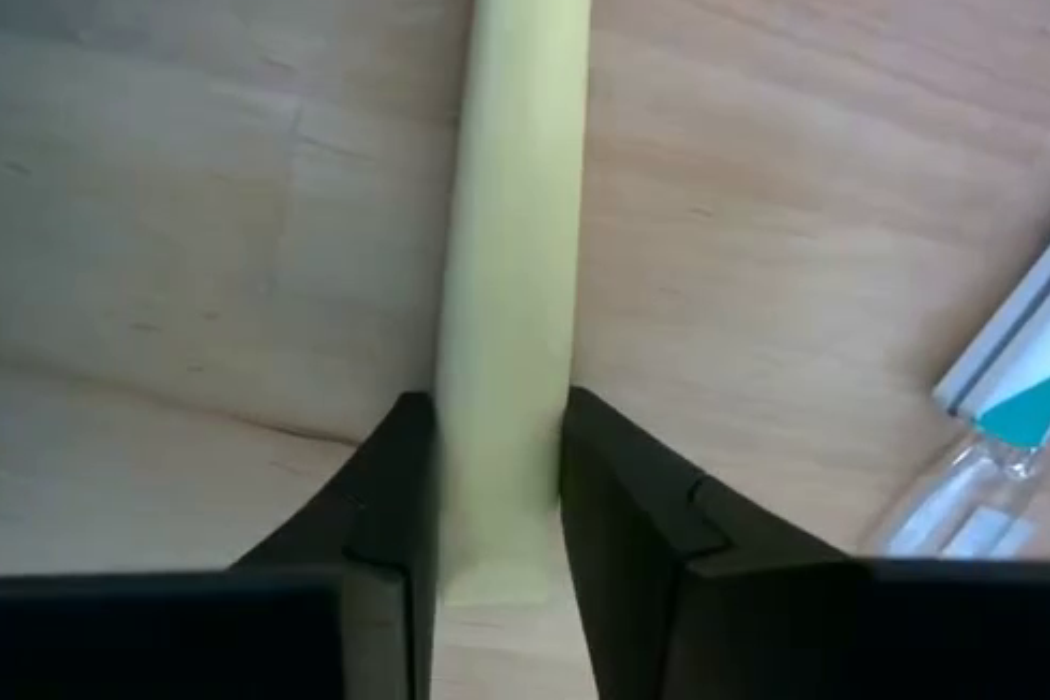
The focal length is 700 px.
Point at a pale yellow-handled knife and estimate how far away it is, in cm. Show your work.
Pixel: (509, 250)
Edge pixels: (448, 261), (577, 269)
Size in the image = √((577 − 448)² + (269 − 261)²) = 129 px
Physical size ≈ 1.6 cm
Depth = focal length × physical size ÷ size in the image = 700 × 1.6 ÷ 129 = 8.7 cm
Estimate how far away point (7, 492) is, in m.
0.096
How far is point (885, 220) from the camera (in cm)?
9.2
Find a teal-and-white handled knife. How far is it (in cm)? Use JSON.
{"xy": [1042, 331], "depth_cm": 9.9}
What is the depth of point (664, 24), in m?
0.080
